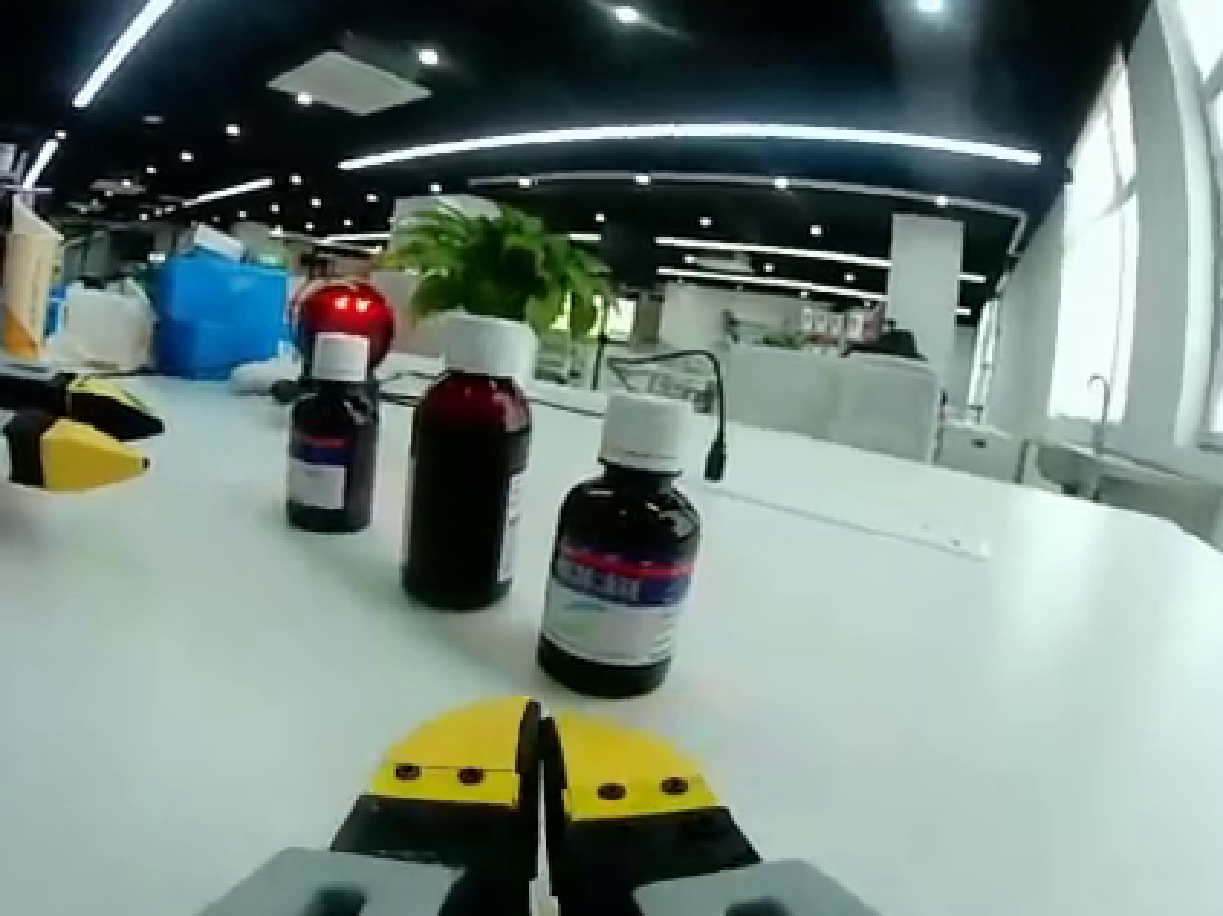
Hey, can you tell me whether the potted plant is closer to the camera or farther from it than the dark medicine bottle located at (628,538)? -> farther
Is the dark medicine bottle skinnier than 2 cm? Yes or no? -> No
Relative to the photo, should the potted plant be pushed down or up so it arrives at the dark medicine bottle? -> down
